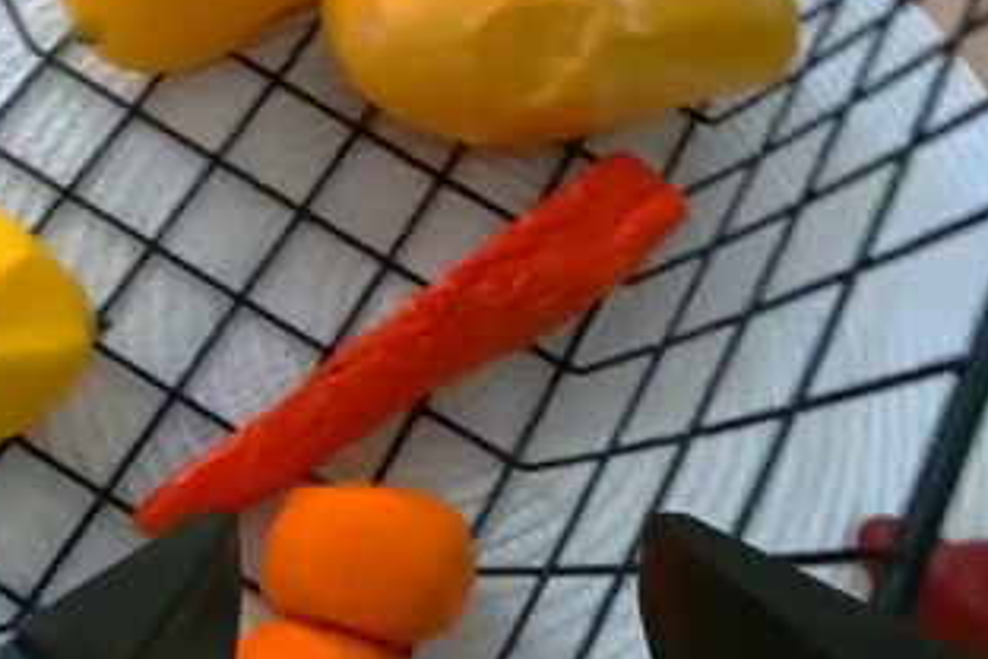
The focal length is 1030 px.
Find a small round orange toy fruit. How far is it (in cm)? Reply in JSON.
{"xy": [372, 543], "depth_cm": 19.5}
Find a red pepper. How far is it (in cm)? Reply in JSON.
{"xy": [562, 258], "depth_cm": 22.9}
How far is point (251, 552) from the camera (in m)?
0.22
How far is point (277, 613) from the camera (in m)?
0.20
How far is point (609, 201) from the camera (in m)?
0.23
